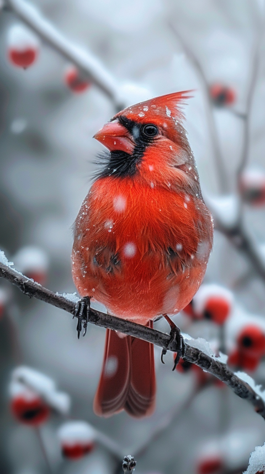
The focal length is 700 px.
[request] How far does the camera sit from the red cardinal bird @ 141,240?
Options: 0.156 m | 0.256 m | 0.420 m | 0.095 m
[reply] 0.420 m
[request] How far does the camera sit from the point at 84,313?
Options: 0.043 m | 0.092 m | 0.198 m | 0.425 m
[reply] 0.425 m
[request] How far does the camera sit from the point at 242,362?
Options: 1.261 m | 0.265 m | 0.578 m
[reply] 0.578 m
